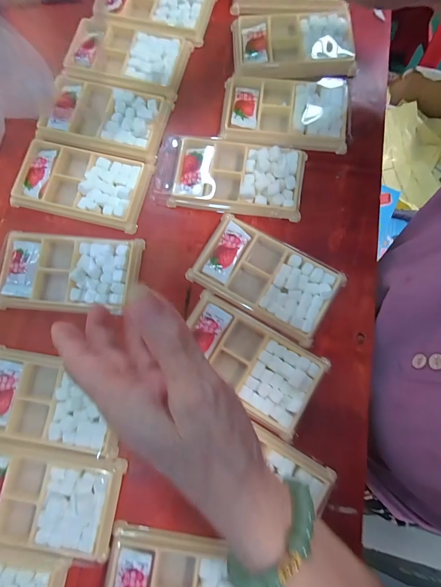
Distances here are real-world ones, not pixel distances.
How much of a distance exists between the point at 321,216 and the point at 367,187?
6.2 cm

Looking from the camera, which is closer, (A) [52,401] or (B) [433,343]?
(B) [433,343]

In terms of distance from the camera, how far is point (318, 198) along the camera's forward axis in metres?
0.295

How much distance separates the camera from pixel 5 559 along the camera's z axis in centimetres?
22.6

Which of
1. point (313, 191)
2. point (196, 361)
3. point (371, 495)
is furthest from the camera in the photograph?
point (371, 495)

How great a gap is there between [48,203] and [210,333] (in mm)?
214

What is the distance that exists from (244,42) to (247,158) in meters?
0.153

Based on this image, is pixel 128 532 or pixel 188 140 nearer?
pixel 128 532

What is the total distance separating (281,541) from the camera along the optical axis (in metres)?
0.122

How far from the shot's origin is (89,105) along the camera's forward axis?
1.022 ft

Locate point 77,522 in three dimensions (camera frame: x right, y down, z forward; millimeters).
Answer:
(-120, 192, 229)

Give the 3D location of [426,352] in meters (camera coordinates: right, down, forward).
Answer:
(0.172, 0.050, 0.228)

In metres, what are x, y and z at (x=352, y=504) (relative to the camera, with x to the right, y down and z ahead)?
(0.116, 0.186, 0.236)

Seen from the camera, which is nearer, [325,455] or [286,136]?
[325,455]

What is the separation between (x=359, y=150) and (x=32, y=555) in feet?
1.594

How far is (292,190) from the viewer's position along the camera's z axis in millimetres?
289

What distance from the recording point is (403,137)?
2.903 feet

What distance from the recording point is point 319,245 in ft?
0.925

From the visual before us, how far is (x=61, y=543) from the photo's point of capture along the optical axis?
22.8 cm

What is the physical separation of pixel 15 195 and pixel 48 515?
0.303m

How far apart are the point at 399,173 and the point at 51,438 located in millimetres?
1082

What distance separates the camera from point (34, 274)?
10.94 inches

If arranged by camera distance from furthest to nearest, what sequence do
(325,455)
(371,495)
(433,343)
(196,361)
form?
(371,495), (325,455), (433,343), (196,361)
